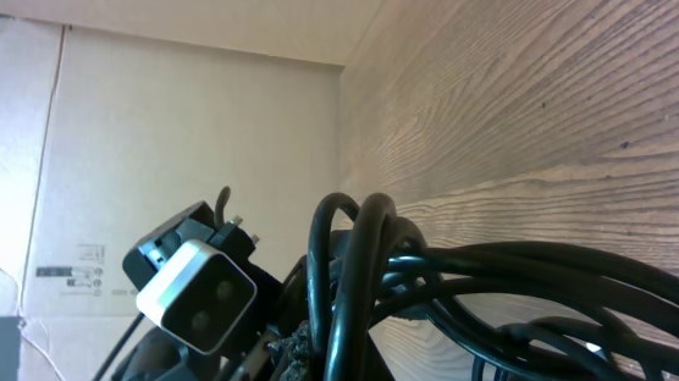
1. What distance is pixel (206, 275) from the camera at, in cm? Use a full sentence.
From where the picture was taken, pixel (206, 275) is about 19.0 cm away.
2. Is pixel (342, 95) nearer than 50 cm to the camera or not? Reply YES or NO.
NO
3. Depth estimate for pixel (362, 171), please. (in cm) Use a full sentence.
From the lens, pixel (362, 171) is about 81.0 cm away.
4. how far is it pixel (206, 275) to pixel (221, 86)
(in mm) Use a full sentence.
Measured in 3D, the distance from pixel (206, 275) to pixel (221, 86) is 892 mm.
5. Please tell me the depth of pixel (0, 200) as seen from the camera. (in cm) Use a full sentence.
The camera sees pixel (0, 200) at a depth of 86.9 cm.
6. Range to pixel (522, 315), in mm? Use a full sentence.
The distance from the camera to pixel (522, 315) is 337 mm.
